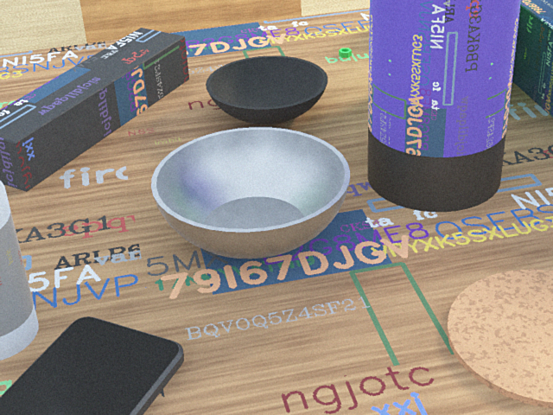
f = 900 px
> need distance the box at x=87, y=105 to the bowl at x=251, y=190
Report lengths in centimetres. Format: JSON
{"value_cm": 14.4}
> need distance the spot at x=186, y=328 to the spot at x=485, y=155
Report lengths in centimetres. Format: JSON
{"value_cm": 21.2}
> need distance the spot at x=300, y=138 to the spot at x=473, y=86
Report lengths in centimetres. Format: JSON
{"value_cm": 11.6}
> need distance the spot at x=312, y=28 to the spot at x=397, y=67
Report lengths in centimetres. Format: JSON
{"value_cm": 31.0}
> does the spot at x=312, y=28 sit closer to the lens than the bowl at x=251, y=190 does
Format: JSON
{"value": false}
> Which is closer: the box at x=87, y=105, the spot at x=485, y=155? Format: JSON
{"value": "spot at x=485, y=155"}
> How far is the spot at x=397, y=67 from me, looking through this camera? Report lengths in centimetres. Format: JSON
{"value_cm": 52.6}
